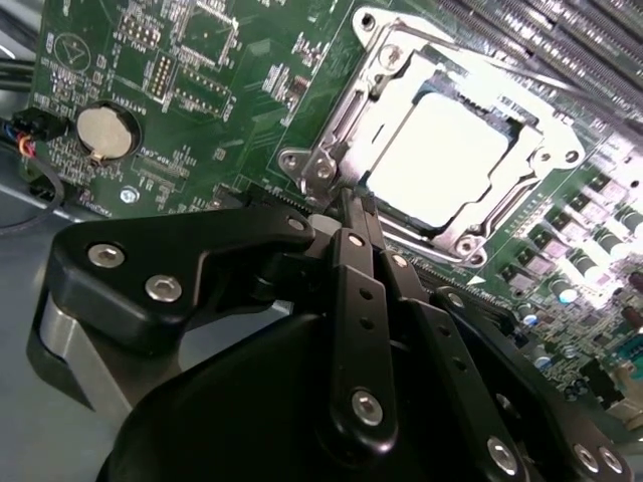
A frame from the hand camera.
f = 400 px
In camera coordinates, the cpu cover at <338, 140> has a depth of 14.6 cm.
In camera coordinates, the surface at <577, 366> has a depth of 21.5 cm.
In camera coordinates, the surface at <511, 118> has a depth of 14.3 cm.
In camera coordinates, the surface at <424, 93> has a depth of 13.6 cm.
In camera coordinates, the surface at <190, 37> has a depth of 13.5 cm.
